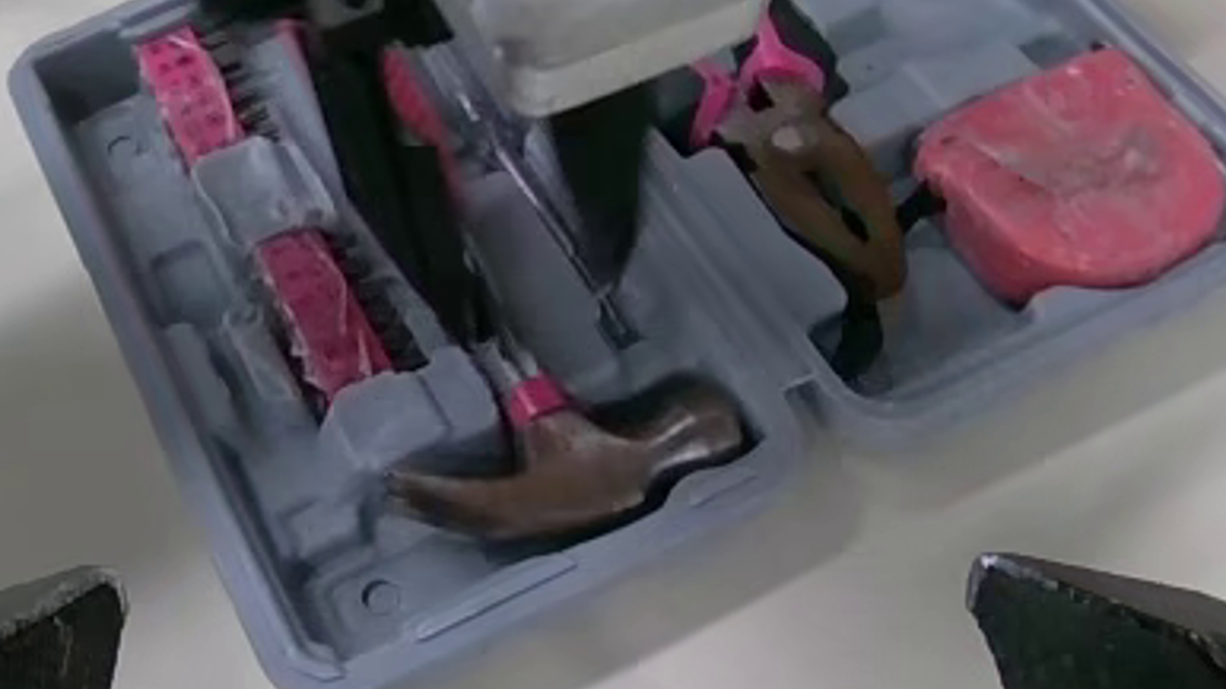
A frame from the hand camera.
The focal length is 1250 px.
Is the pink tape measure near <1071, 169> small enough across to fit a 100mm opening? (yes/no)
Yes

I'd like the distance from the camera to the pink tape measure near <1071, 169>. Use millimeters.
272mm from the camera.

